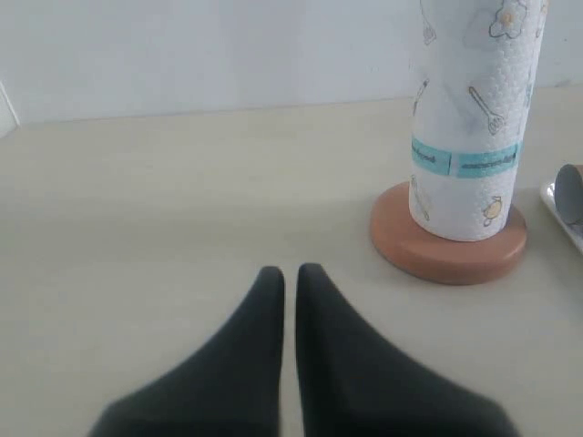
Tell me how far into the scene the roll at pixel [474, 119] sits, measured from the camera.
29.4 centimeters
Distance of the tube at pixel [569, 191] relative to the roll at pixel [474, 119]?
14.5 centimeters
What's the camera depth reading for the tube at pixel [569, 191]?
37.5 centimeters
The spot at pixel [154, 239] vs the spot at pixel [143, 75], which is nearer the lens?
the spot at pixel [154, 239]
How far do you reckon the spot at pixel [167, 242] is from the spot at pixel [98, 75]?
34.7 centimeters
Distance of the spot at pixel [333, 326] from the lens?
8.4 centimeters
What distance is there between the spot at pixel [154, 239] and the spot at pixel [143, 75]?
31.6 centimeters
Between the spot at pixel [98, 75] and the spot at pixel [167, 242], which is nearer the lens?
the spot at pixel [167, 242]
